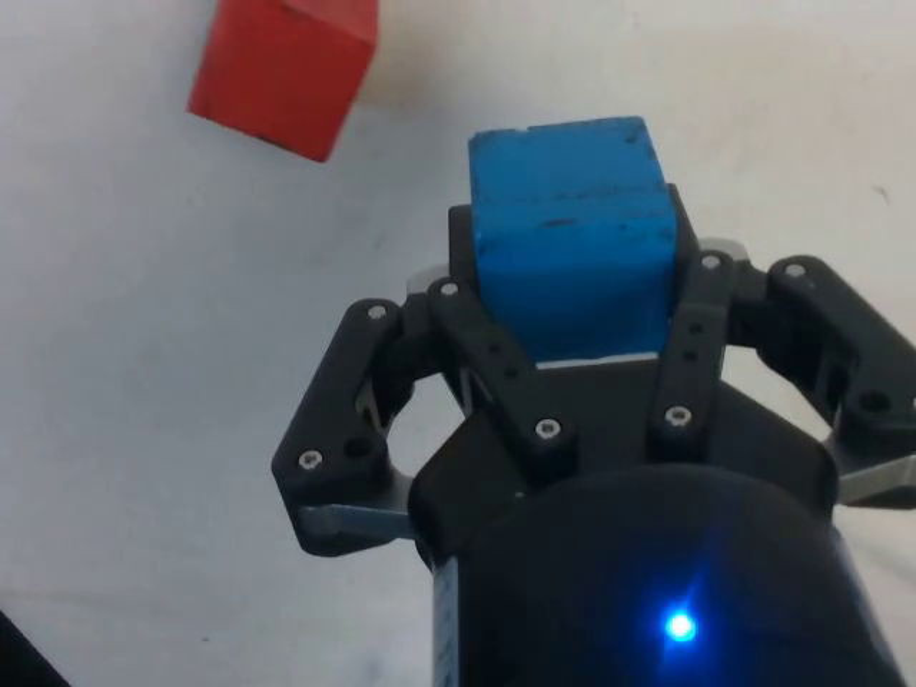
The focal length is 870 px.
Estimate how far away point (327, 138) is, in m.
0.302
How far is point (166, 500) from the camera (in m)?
0.520
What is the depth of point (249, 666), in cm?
67.2
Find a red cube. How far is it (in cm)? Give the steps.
Location: (285, 69)
Edges: (209, 32), (359, 85)
Size in pixels = √((359 - 209)² + (85 - 32)²) = 159 px
Physical size ≈ 4.8 cm
Distance from the camera = focal length · physical size / size in pixels = 870 · 4.8 / 159 = 26.3 cm
